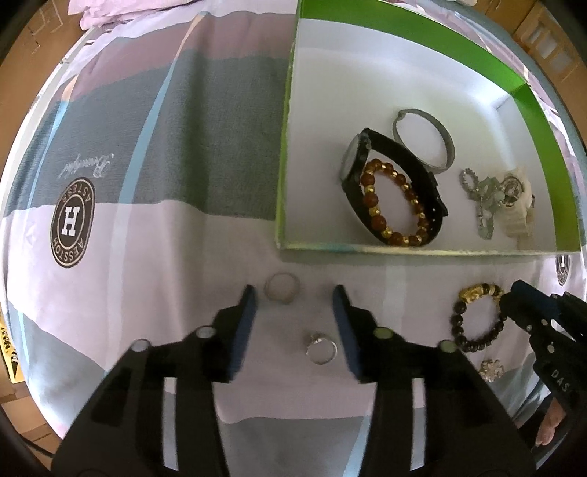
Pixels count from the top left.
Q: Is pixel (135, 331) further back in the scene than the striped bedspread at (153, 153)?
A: No
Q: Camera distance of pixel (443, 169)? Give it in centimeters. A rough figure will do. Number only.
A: 14
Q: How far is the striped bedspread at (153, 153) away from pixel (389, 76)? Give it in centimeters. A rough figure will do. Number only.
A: 21
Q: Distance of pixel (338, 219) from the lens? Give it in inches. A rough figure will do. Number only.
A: 5
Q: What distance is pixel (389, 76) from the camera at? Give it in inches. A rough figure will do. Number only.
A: 6
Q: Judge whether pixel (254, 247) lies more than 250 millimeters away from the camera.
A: No
